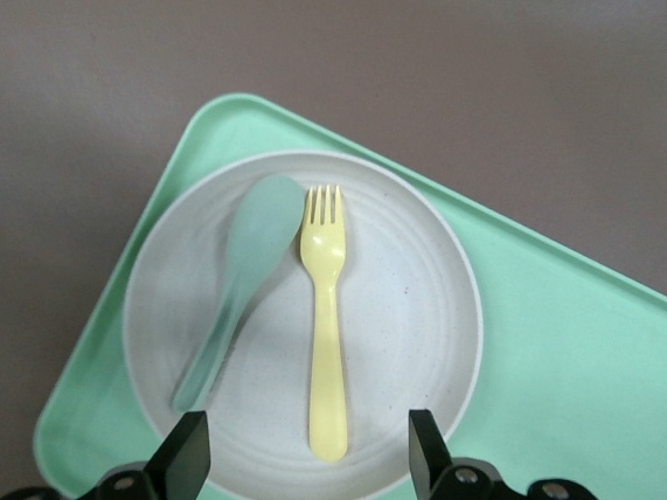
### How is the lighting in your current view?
The lighting is soft and a little dim, with gentle shadows.

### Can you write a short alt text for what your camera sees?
A teal spoon and a yellow fork lie on a white plate on a mint-green tray.

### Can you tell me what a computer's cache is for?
A cache keeps recently or often used data close at hand so it can be reached faster.

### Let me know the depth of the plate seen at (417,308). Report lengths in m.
about 0.263 m

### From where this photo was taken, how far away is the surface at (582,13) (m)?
about 0.275 m

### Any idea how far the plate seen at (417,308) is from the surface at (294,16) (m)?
about 0.196 m

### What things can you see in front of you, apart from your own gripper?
Spoon, fork, plate, tray and a brown surface

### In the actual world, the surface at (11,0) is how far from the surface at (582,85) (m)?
about 0.363 m

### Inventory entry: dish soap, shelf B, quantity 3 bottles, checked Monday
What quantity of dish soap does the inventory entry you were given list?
3 bottles

